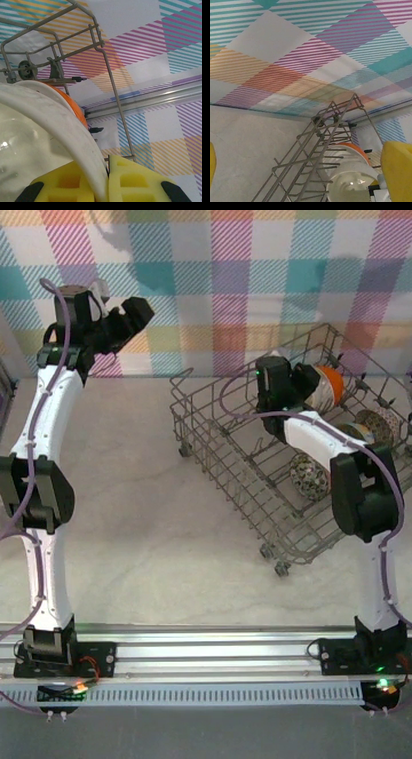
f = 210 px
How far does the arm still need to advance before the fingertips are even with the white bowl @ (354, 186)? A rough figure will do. 22 centimeters.
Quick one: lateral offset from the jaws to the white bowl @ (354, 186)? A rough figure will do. 12 centimeters to the right.
